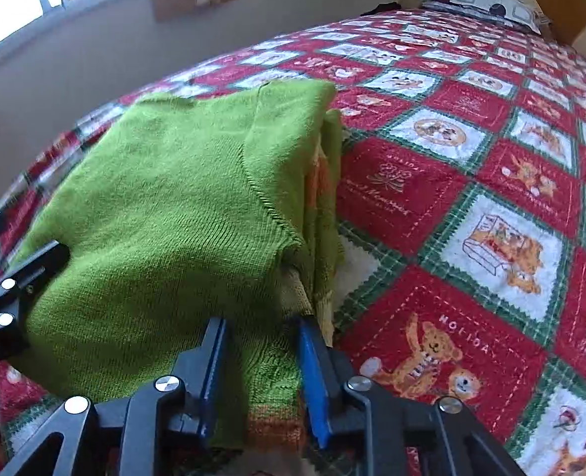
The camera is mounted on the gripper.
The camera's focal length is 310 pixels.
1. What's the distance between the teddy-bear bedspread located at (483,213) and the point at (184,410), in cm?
Roughly 19.5 cm in a straight line.
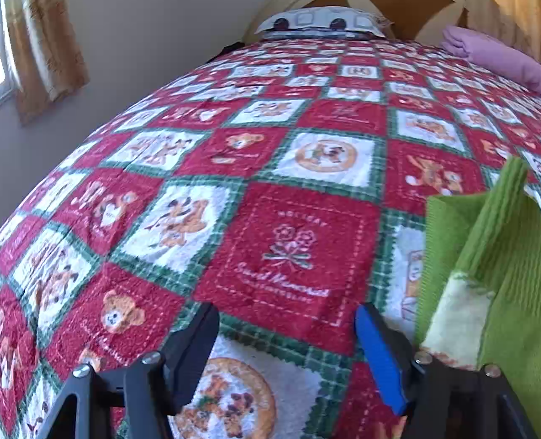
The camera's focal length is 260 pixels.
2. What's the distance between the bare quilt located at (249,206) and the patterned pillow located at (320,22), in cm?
Roughly 113.9 cm in a straight line.
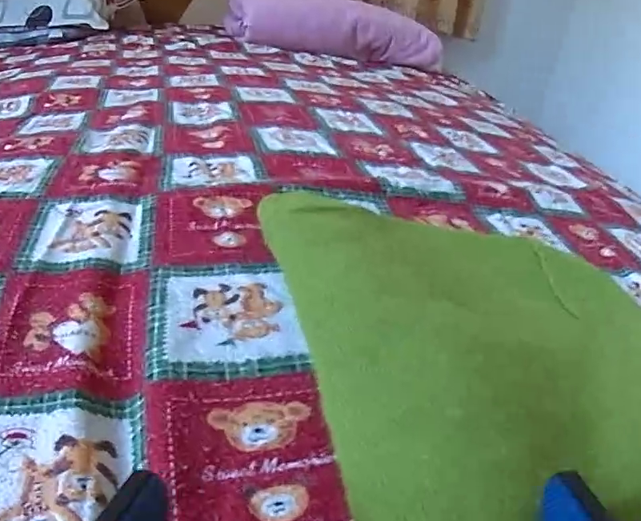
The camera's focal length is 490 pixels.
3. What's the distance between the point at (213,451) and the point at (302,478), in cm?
Roughly 3.7 cm in a straight line.
